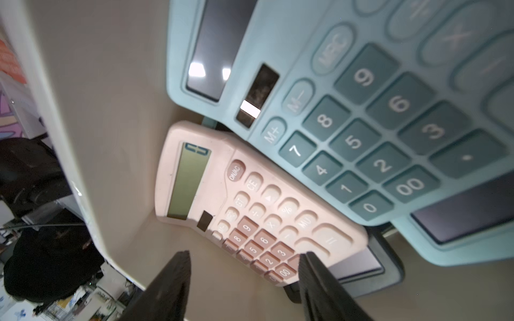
Q1. Along the image's horizontal, which way should someone push the pale pink plastic calculator seen at (223, 193) to move it toward the blue calculator seen at (366, 90), left or right?
A1. right

Q2. First claim: the pale pink plastic calculator seen at (223, 193) is not nearer the camera than the blue calculator seen at (366, 90). Second claim: the blue calculator seen at (366, 90) is not nearer the camera than the pale pink plastic calculator seen at (223, 193). Which is mistaken, the first claim or the second claim?
A2. the second claim

Q3. If a tool must reach the pale pink plastic calculator seen at (223, 193) from the side not facing the blue calculator seen at (366, 90), is that right or left, from the camera's view?
A3. left

